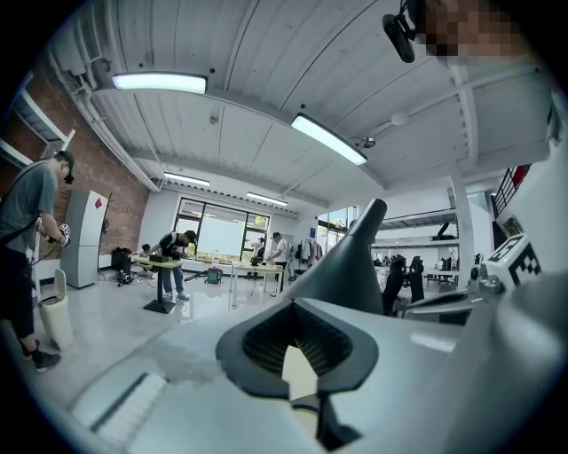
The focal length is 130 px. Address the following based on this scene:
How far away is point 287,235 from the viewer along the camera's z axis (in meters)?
5.076

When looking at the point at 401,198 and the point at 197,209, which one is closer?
the point at 197,209

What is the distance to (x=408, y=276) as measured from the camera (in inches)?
48.17

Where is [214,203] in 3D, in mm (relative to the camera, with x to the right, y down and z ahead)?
(-2533, -899, 4313)

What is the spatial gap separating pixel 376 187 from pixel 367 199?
16.30 inches

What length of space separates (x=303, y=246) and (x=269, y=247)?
1.293m

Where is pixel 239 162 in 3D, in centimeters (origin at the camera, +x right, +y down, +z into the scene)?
(-99.9, -139.9, 255.9)

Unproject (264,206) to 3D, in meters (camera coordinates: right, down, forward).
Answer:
(-0.833, -0.842, 4.820)

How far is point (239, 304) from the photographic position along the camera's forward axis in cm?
232.2

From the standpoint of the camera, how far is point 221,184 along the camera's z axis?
3615 mm

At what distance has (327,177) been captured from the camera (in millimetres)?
2787

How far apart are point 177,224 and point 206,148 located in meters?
3.014

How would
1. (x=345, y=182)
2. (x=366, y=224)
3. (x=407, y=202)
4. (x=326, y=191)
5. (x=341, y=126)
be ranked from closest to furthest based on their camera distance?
(x=366, y=224), (x=341, y=126), (x=345, y=182), (x=326, y=191), (x=407, y=202)

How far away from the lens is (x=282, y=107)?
1.319m

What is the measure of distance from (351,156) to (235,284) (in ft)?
9.201

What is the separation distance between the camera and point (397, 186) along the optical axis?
90.18 inches

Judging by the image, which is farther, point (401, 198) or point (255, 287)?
point (401, 198)

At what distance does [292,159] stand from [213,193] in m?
3.134

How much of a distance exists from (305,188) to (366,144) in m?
2.166

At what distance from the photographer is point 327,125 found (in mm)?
1494

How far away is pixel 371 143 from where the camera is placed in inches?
49.60

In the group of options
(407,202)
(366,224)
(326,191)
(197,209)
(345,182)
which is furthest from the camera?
(407,202)

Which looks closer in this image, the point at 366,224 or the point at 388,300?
the point at 366,224
